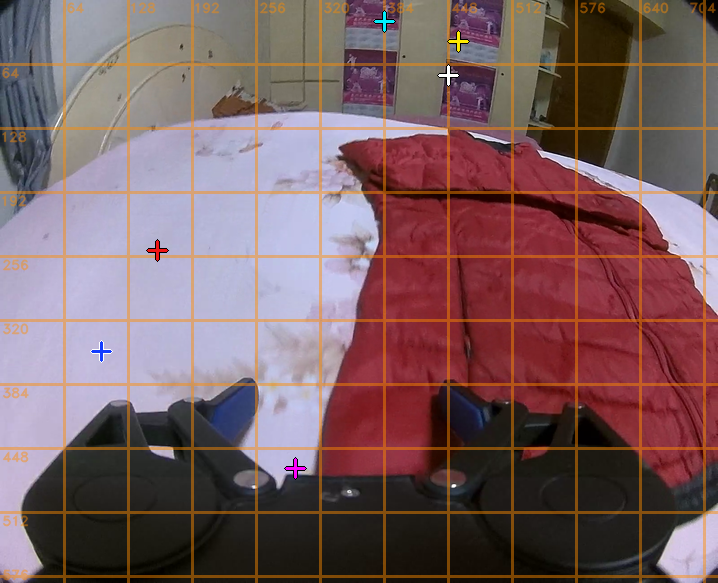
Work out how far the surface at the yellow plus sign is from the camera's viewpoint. About 1734 mm from the camera.
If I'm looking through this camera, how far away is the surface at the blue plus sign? Estimated at 173 mm.
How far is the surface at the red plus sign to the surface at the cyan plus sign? ~2417 mm
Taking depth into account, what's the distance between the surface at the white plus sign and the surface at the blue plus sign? They're about 2573 mm apart.
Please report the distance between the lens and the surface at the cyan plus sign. 1703 mm, roughly.
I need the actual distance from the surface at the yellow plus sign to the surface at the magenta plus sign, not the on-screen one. I get 2608 mm.
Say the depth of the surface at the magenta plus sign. About 136 mm from the camera.
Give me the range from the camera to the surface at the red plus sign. Depth: 261 mm.
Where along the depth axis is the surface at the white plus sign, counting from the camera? The depth is 1936 mm.
